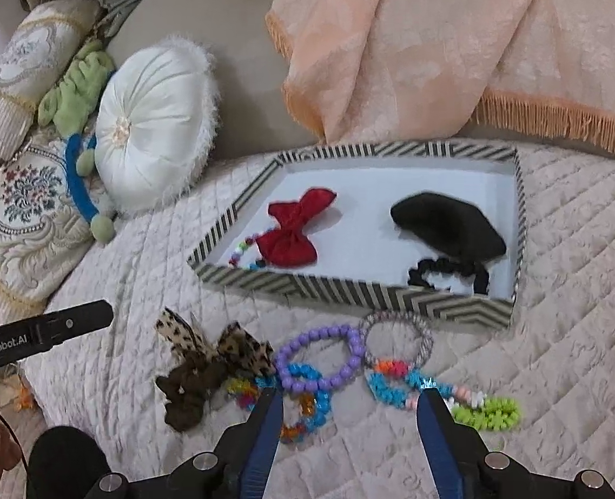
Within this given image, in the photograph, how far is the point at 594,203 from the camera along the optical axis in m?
0.264

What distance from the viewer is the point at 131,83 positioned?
1.839 ft

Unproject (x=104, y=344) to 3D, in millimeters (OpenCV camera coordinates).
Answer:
(-277, 111, 376)

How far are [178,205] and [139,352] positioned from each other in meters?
0.342

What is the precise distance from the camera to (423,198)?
11.67 inches

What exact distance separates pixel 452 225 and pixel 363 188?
163 millimetres

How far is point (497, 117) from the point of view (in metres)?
0.379

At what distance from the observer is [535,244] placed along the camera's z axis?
10.06 inches

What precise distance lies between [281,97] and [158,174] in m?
0.270

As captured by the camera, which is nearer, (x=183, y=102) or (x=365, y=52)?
(x=365, y=52)

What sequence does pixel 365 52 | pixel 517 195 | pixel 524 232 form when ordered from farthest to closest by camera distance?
pixel 365 52 > pixel 517 195 > pixel 524 232

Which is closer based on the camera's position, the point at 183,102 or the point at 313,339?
the point at 313,339

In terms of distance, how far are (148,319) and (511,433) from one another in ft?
1.307

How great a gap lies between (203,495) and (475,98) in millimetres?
473

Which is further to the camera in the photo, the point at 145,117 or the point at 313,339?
the point at 145,117

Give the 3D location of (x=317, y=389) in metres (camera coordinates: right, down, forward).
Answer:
(0.006, 0.096, 0.216)

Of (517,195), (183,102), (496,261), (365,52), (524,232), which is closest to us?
(524,232)

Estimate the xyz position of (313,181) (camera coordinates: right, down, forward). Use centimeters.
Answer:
(0.8, -9.5, 46.0)

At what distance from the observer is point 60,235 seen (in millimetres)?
633

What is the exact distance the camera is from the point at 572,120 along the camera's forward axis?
0.318 meters

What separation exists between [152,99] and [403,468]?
2.220 feet

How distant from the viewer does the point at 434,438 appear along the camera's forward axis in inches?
3.24

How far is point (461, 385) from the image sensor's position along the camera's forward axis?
0.192m
